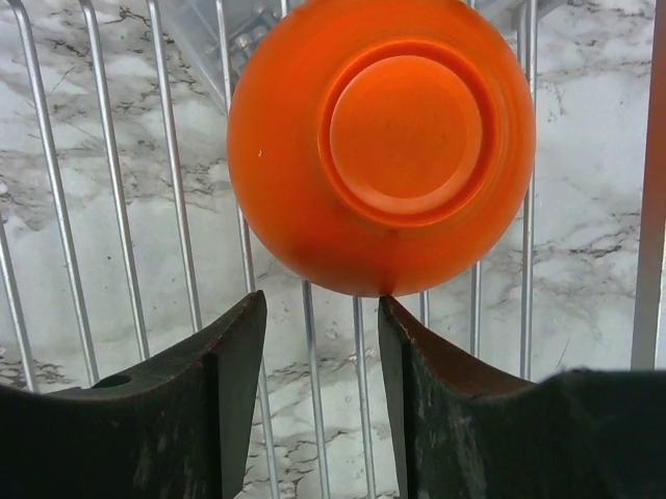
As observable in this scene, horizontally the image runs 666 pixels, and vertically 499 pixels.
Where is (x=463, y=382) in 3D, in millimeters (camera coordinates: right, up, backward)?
(22, -23, -71)

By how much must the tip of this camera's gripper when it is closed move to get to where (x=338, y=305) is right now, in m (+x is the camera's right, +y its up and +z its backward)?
(0.007, -0.009, -0.071)

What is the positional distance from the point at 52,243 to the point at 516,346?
0.835 feet

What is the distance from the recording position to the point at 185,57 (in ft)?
0.637

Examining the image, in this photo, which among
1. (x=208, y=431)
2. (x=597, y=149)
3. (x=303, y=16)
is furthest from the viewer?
(x=597, y=149)

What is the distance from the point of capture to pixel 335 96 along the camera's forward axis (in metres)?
0.104

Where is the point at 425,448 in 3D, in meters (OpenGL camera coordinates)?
(0.015, -0.033, -0.069)

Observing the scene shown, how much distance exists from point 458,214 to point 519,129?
31mm

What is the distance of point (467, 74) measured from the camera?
10.4cm

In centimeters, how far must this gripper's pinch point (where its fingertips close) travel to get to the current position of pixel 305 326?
7.5

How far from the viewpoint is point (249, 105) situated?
0.397 feet

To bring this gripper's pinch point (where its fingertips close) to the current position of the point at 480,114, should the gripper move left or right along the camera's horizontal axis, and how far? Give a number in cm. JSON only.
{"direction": "right", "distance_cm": 4.4}

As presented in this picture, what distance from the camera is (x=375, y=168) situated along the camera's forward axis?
106 mm

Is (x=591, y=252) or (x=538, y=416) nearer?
(x=538, y=416)

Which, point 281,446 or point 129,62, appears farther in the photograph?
point 281,446

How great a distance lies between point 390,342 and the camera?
112 mm

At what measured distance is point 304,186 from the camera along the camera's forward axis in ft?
0.373

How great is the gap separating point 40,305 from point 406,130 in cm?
20.7

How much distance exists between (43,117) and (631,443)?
0.240 metres

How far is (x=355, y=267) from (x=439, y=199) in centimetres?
3.2

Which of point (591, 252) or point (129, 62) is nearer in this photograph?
point (129, 62)

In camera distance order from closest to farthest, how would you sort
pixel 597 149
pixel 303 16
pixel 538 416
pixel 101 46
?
pixel 538 416 → pixel 303 16 → pixel 101 46 → pixel 597 149

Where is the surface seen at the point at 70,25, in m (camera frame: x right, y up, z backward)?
(-0.124, 0.106, -0.188)

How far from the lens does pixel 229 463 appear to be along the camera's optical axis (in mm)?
101

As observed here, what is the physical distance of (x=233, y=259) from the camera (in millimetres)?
211

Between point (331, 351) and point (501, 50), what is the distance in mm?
164

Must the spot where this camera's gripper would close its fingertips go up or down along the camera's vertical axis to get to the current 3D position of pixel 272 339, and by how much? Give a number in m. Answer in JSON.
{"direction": "down", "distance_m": 0.027}
